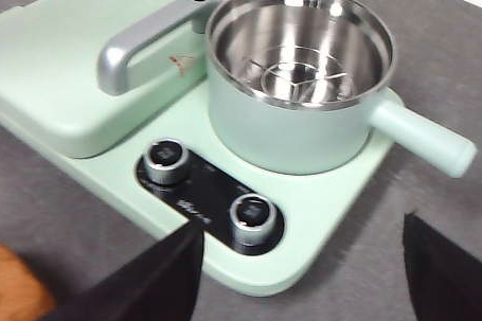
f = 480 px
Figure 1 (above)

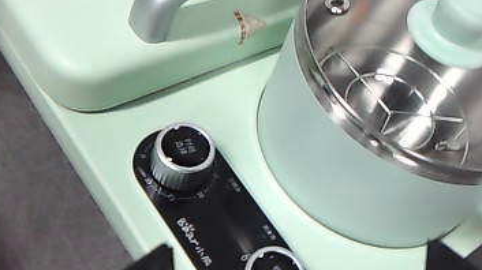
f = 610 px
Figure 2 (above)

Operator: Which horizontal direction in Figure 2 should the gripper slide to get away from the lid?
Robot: left
